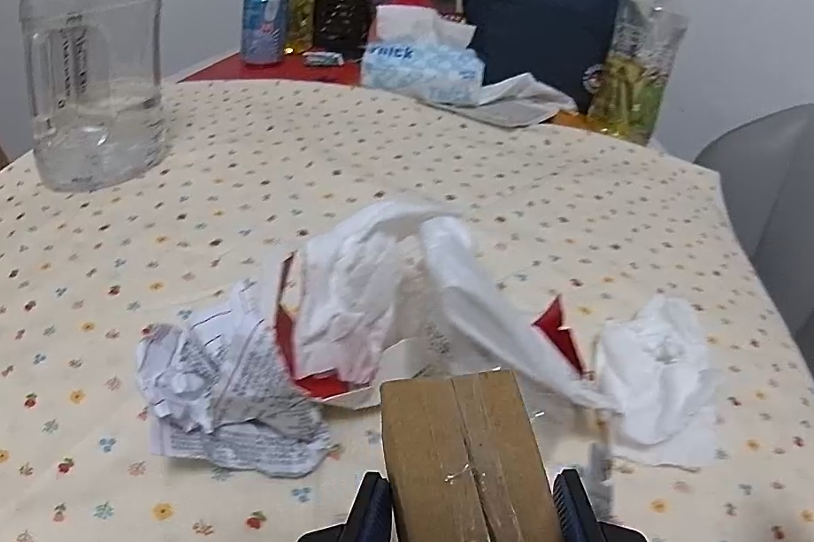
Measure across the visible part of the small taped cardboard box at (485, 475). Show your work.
Physical size ≈ 3.1 cm
Edge pixels: (394, 493), (544, 465)
Apparent size = √((544 - 394)² + (493 - 465)²) = 153 px
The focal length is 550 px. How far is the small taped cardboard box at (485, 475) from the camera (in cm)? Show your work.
Distance = focal length · physical size / apparent size = 550 · 3.1 / 153 = 11.1 cm
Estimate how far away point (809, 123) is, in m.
0.597
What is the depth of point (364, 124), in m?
0.500
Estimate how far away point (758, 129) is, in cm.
62.8
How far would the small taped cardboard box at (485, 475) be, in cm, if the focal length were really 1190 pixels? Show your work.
Distance = focal length · physical size / apparent size = 1190 · 3.1 / 153 = 24.1 cm
